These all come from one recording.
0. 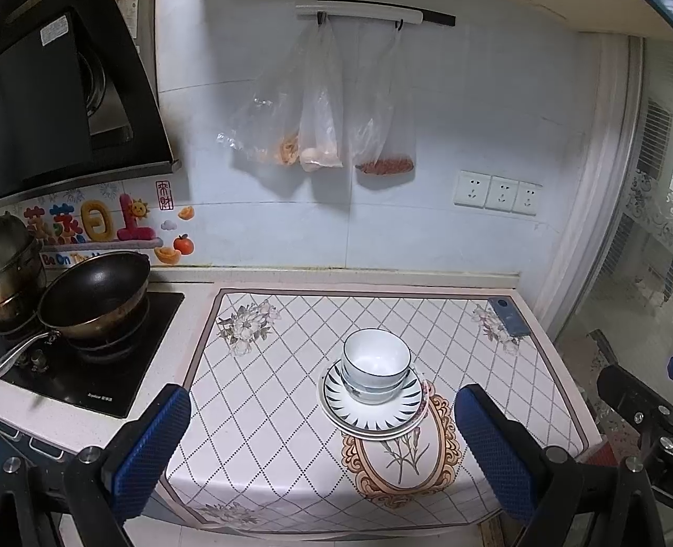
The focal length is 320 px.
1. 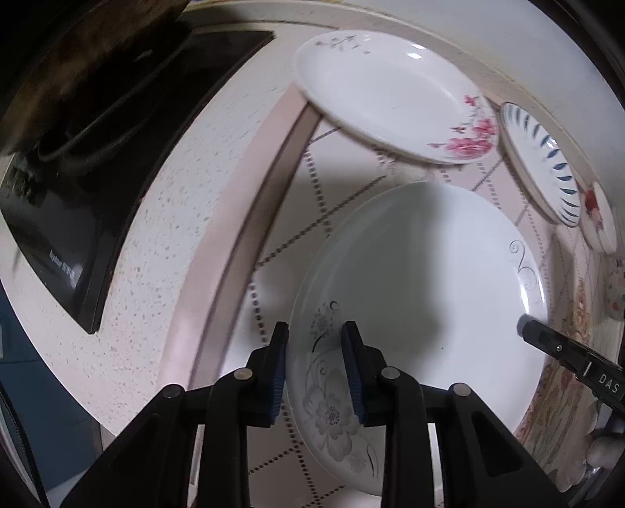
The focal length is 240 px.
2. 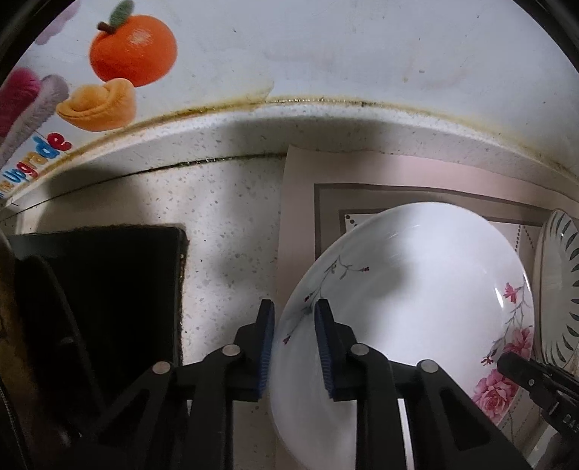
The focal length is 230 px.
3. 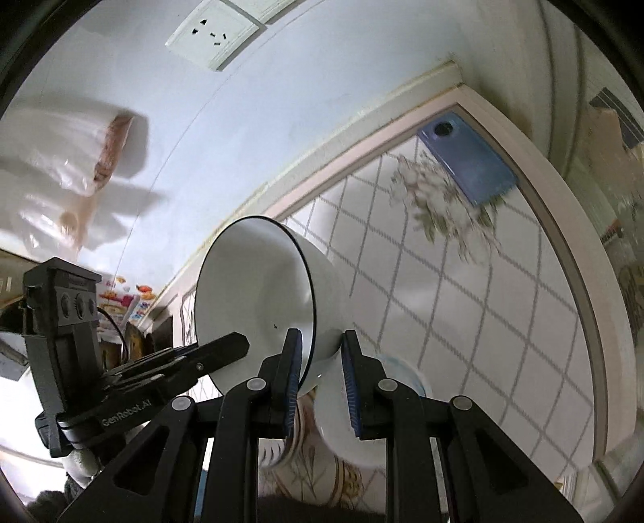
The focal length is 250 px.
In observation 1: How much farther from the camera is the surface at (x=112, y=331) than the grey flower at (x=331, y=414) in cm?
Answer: 3
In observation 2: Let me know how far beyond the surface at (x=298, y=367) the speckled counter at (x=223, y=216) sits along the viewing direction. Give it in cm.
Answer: 6
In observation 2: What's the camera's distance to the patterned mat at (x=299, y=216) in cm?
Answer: 17
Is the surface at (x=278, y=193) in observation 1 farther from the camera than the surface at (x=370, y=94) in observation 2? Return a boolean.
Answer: True
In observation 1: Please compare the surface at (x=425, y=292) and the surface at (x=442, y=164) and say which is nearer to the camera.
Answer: surface at (x=425, y=292)
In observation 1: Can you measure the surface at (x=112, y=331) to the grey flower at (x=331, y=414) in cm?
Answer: 19
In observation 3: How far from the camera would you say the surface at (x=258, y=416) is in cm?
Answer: 6
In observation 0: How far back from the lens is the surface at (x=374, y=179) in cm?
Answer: 76
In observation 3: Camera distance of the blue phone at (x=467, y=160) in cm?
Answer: 26
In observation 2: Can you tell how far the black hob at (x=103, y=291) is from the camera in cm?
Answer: 16
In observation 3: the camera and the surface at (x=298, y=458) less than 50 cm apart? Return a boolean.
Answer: True
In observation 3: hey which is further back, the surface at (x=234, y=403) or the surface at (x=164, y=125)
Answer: surface at (x=164, y=125)
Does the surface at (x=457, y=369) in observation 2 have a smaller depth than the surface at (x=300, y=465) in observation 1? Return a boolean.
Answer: True
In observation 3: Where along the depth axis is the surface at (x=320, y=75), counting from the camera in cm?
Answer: 28
